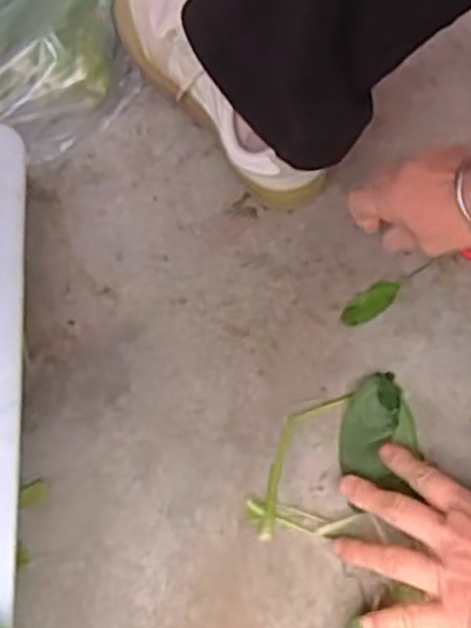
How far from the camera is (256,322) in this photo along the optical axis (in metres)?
0.627

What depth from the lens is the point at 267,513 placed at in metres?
0.564

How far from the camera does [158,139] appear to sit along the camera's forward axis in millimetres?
695

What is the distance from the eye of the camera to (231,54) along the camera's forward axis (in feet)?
1.706

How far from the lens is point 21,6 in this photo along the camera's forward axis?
638 millimetres

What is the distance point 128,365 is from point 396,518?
0.228m

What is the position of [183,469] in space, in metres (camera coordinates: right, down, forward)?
(-0.037, 0.108, 0.580)

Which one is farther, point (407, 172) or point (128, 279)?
point (128, 279)

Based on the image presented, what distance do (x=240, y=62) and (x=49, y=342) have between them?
0.864 ft

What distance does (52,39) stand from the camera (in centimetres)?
63.6

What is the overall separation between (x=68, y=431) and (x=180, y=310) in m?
0.124

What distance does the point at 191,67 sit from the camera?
0.613m

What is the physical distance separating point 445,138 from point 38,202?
1.205ft

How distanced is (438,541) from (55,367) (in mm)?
302

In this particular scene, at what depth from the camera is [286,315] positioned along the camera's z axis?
0.628m

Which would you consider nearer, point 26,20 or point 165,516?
point 165,516

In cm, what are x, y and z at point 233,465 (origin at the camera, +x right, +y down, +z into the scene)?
(-0.1, 10.6, 58.3)

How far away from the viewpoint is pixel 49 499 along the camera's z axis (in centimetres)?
57.2

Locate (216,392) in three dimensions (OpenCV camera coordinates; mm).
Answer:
(-14, 56, 603)

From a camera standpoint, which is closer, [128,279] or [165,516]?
[165,516]

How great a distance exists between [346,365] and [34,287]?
0.835ft
